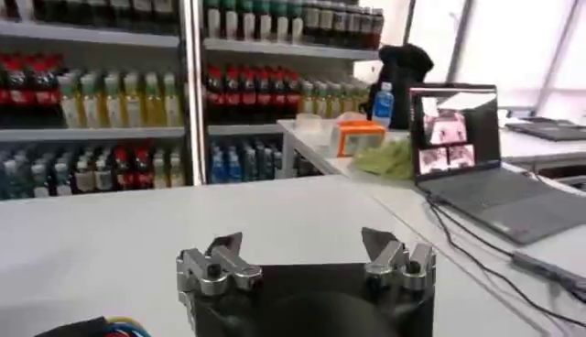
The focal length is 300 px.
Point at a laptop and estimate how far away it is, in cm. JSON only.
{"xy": [527, 211], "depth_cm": 63.2}
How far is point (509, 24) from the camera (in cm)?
231.3
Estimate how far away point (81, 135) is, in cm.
115.3
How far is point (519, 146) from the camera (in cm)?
116.0
